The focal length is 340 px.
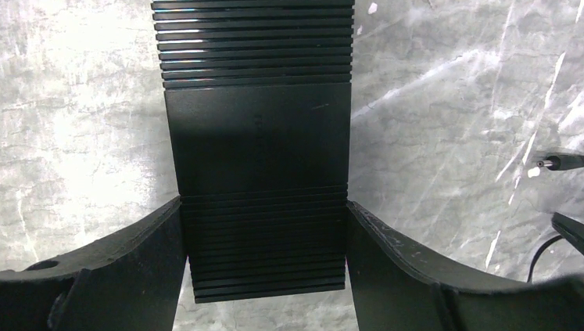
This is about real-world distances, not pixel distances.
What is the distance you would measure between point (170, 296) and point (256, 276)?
0.119ft

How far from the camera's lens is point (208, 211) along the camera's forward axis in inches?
5.02

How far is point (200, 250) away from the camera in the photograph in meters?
0.132

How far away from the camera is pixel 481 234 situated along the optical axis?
193 millimetres

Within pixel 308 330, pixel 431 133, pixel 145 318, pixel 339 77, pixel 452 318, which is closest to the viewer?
pixel 452 318

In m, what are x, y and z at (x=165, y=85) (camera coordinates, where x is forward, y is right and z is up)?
(0.112, -0.042, 0.027)

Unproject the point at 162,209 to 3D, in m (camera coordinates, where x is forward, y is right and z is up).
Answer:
(0.124, -0.048, -0.016)

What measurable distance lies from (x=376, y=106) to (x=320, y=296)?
107 millimetres

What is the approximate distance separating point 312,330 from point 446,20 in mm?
175

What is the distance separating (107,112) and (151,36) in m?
0.036

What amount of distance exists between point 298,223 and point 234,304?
3.00 inches

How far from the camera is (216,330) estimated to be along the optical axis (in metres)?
0.182

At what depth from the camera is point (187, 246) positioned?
130 millimetres

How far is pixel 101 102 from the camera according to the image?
0.438 feet

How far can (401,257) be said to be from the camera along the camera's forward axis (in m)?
0.084

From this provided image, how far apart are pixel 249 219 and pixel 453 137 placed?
0.361 feet

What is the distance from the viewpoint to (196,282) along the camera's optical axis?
0.135 m

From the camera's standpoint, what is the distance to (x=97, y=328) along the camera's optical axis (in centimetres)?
6.8

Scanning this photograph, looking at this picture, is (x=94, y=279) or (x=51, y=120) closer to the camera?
(x=94, y=279)

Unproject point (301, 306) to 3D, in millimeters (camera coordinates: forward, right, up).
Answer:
(187, 5, -78)

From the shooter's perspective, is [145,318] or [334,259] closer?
[145,318]

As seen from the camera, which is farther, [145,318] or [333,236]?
[333,236]

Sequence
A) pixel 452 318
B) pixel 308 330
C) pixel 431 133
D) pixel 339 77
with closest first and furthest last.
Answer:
pixel 452 318 < pixel 339 77 < pixel 431 133 < pixel 308 330
